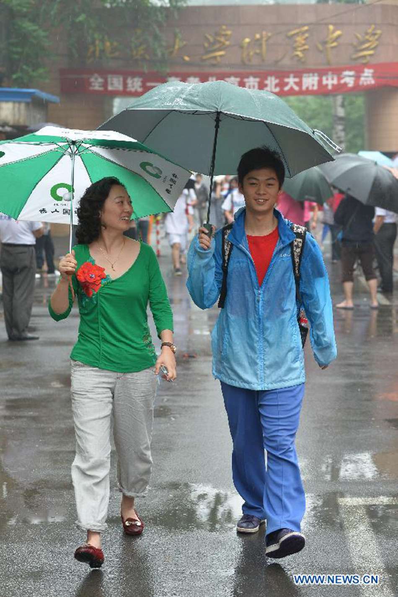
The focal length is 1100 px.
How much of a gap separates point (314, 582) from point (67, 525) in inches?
54.5

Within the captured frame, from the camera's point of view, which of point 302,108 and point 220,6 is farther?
point 302,108

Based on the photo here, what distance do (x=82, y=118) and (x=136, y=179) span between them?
27.6 metres

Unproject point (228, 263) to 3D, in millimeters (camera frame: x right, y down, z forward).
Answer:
(136, -165, 5148)

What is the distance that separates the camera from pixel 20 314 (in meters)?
11.6

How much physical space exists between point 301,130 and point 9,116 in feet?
62.6

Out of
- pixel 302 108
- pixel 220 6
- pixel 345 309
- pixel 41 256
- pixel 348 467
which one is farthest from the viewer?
pixel 302 108

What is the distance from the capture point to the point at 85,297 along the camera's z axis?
5.04 metres

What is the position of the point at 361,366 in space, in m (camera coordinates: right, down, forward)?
(1.52, 0.63, 10.27)

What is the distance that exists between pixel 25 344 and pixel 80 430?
21.9ft

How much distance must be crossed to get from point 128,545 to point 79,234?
4.86ft

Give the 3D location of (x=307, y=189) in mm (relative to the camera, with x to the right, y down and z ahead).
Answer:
(1520, -1534, 15414)

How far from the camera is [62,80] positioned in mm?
32000

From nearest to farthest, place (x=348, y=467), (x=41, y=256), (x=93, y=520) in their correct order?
(x=93, y=520)
(x=348, y=467)
(x=41, y=256)

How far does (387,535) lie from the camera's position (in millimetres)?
5301

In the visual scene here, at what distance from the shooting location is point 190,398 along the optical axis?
8734 millimetres

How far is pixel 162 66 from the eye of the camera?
106ft

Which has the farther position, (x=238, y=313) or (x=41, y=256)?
(x=41, y=256)

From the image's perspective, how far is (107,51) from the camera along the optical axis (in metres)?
31.9

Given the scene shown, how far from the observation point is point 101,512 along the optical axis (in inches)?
192

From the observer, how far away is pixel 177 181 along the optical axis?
543cm

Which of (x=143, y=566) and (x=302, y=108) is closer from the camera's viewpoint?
(x=143, y=566)

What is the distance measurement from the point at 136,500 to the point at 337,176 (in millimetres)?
8759
